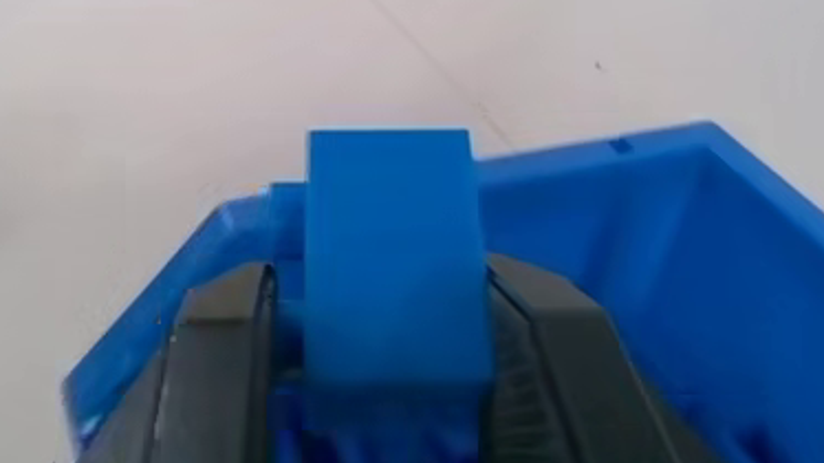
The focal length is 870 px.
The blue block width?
The breadth of the blue block is about 18mm.
